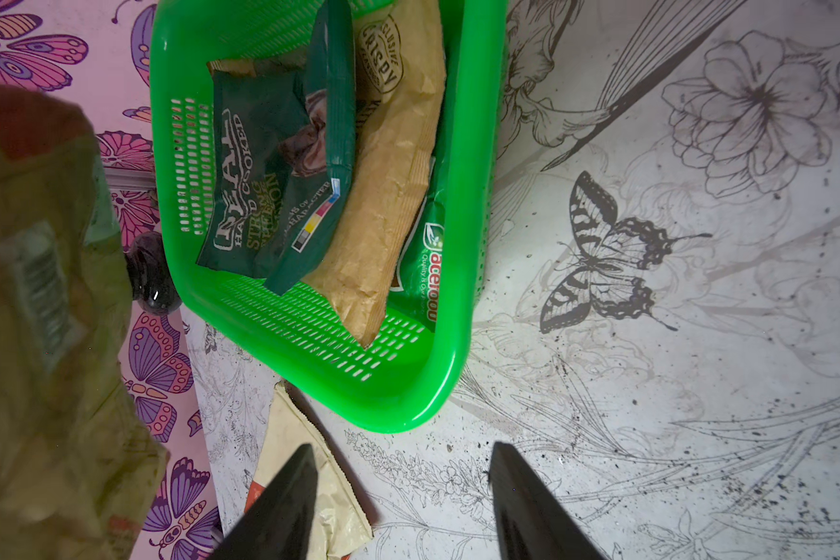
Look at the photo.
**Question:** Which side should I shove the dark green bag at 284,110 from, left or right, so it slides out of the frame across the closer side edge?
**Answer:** Right

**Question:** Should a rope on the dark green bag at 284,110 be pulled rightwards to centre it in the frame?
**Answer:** Yes

